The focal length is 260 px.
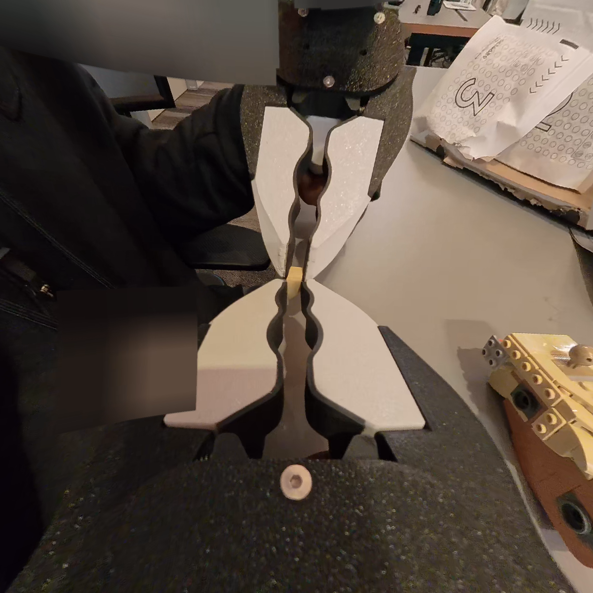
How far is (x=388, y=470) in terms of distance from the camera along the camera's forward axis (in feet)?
0.167

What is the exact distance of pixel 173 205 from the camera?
29.4cm

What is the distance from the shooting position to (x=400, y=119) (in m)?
0.141

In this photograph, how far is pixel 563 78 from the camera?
27.0 cm

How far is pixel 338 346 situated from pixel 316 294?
33 millimetres

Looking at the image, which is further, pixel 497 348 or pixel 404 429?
pixel 497 348

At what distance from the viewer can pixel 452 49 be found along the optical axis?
144.6 cm

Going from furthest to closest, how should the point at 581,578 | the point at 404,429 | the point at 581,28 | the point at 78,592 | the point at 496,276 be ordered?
the point at 581,28
the point at 496,276
the point at 581,578
the point at 404,429
the point at 78,592

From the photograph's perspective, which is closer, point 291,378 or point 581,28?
point 291,378

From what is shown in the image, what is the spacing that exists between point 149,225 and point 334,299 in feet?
0.790

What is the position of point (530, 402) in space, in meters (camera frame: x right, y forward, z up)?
(0.127, 0.142, -0.058)

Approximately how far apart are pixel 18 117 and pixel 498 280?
0.365m

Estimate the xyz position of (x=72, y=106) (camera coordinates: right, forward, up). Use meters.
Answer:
(-0.171, 0.203, 0.145)

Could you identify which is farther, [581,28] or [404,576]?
[581,28]

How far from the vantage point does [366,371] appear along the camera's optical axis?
0.254ft

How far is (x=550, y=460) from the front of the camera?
0.432ft

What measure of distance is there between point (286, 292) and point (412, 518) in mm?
91

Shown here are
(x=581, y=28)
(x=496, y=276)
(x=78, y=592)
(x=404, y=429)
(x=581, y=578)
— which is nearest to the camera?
(x=78, y=592)

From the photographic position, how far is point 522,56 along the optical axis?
0.287m

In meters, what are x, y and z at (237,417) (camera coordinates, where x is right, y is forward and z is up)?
(-0.015, 0.064, -0.030)

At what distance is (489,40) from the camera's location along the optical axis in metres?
0.307

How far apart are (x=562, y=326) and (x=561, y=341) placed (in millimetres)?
83

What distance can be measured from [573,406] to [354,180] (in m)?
0.146
